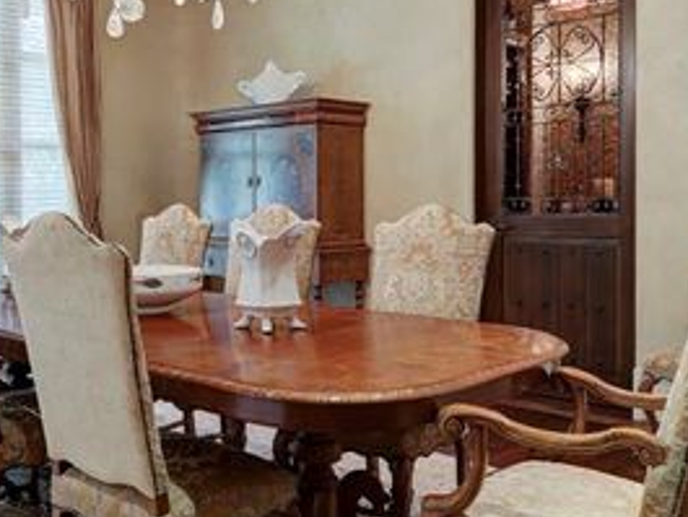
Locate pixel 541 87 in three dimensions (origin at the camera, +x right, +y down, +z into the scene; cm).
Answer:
(110, -100, 513)

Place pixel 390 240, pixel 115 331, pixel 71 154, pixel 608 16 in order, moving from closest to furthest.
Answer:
pixel 115 331 < pixel 390 240 < pixel 608 16 < pixel 71 154

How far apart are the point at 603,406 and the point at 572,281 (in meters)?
0.69

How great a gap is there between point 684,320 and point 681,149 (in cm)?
85

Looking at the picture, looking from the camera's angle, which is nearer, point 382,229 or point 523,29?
point 382,229

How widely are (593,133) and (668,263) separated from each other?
817mm

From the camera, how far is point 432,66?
5353mm

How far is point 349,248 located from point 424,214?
2248 mm

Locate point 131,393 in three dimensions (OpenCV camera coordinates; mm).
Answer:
(-469, 295, 1793)

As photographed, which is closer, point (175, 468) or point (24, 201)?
point (175, 468)

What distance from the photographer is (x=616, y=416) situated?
4.87 m

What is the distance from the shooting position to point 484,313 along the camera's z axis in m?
5.32

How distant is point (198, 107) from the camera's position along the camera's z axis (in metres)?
6.61

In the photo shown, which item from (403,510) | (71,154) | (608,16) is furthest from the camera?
(71,154)

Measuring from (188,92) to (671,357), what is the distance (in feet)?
13.7

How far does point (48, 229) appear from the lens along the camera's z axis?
1.84m

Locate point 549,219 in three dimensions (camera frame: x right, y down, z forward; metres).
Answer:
(1.12, -0.23, 5.11)

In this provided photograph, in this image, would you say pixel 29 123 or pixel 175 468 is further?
pixel 29 123

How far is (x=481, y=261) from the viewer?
3211 mm

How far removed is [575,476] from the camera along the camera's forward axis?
2.22 metres

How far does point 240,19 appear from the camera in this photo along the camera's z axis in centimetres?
635

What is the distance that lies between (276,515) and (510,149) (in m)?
3.54

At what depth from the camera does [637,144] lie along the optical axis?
15.4 ft
